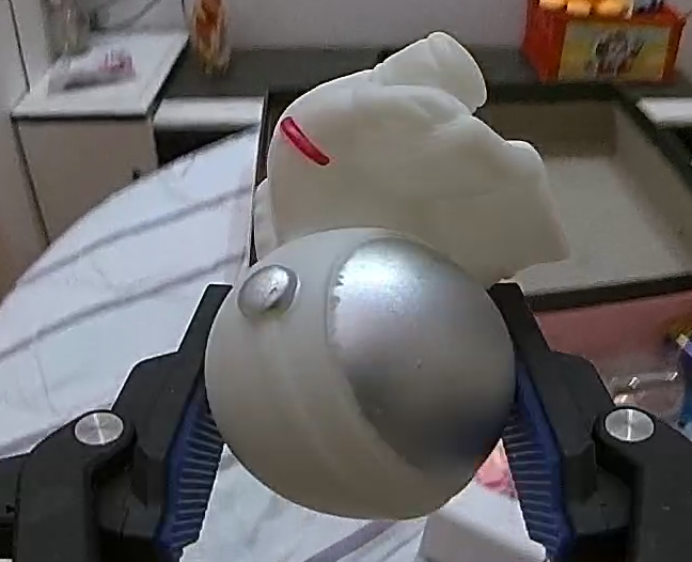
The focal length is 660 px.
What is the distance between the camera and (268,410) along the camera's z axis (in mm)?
81

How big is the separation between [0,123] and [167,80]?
36.1 centimetres

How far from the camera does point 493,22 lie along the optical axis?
4.751ft

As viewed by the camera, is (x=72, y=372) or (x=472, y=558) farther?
(x=72, y=372)

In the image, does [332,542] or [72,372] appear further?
[72,372]

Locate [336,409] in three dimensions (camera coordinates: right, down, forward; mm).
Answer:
(-1, 16, 78)

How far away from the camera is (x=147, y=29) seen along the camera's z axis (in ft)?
4.691

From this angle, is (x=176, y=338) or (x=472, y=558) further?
(x=176, y=338)

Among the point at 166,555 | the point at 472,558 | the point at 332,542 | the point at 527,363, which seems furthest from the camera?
the point at 332,542

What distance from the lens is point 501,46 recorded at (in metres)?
1.485

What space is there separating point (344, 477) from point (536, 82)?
1.541 feet

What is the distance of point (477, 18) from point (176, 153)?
0.768 meters

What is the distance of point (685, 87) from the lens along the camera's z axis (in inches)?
51.55

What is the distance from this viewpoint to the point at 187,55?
141.8 centimetres

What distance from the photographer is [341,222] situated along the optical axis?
9.8 cm

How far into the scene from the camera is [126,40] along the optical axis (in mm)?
1390

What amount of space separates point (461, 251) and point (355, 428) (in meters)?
0.034

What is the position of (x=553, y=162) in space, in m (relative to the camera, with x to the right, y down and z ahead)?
(0.162, -0.088, 0.491)

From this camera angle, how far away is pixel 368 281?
0.084 m

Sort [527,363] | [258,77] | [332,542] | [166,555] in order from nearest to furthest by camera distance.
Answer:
[166,555] < [527,363] < [332,542] < [258,77]

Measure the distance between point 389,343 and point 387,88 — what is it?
3.6 centimetres

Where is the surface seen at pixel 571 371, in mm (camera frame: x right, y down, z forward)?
(31, 14, 89)

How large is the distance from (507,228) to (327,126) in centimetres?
3.1
